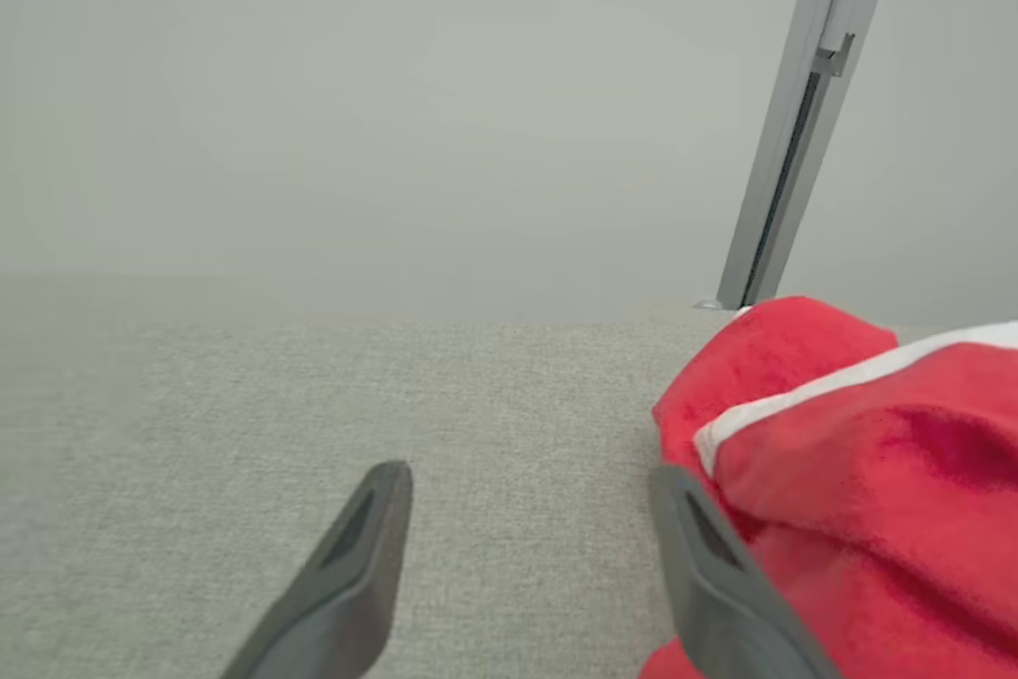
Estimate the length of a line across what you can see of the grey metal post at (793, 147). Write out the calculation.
Actual span ~ 6.6 cm
Opposite edges: (760, 138), (822, 156)
Apparent span = sqrt((822 - 760)**2 + (156 - 138)**2) = 65 px
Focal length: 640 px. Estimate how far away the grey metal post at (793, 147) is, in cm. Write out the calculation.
Distance = focal length * actual span / apparent span = 640 * 6.6 / 65 = 65.0 cm
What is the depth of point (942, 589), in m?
0.10
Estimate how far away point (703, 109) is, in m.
0.59
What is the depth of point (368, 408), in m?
0.26
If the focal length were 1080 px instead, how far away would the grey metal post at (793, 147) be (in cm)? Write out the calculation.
Distance = focal length * actual span / apparent span = 1080 * 6.6 / 65 = 109.7 cm
